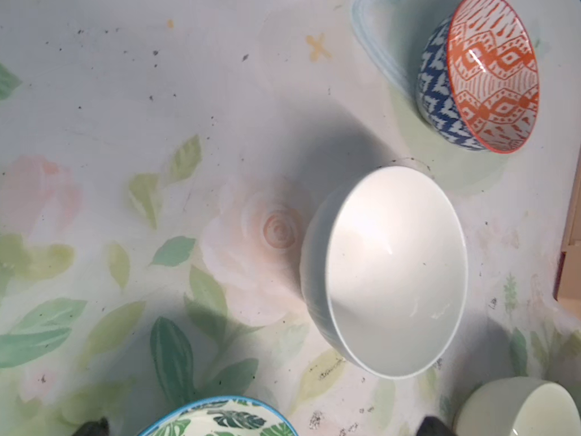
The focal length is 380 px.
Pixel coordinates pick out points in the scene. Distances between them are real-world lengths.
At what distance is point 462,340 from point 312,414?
17.0cm

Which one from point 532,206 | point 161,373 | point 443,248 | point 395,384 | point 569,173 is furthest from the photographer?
point 569,173

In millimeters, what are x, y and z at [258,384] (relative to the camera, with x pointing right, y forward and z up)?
(-23, 254, -103)

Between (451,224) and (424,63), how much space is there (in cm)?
12.2

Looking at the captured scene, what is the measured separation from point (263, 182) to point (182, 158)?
0.057 m

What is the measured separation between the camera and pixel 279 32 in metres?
0.267

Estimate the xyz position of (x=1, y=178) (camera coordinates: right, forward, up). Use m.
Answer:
(-0.145, 0.180, 0.018)

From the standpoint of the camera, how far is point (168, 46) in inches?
8.86

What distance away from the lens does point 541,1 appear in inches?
18.13

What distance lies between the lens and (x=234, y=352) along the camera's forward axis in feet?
0.804

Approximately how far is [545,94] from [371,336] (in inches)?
14.61

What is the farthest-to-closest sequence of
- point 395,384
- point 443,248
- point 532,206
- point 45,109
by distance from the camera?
point 532,206 > point 395,384 > point 443,248 > point 45,109

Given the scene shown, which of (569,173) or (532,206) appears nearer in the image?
(532,206)

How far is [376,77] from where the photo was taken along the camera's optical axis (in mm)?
317

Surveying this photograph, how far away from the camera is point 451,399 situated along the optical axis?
1.169 feet

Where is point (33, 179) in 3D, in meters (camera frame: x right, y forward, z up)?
(-0.134, 0.187, 0.019)

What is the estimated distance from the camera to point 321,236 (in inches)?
8.51

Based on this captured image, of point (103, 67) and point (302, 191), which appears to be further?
point (302, 191)

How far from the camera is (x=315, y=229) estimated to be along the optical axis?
22.6 centimetres

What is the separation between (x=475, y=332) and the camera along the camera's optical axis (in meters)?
0.377

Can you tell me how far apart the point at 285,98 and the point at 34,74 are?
6.04 inches

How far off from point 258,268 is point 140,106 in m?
0.121

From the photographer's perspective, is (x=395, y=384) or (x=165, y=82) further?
(x=395, y=384)
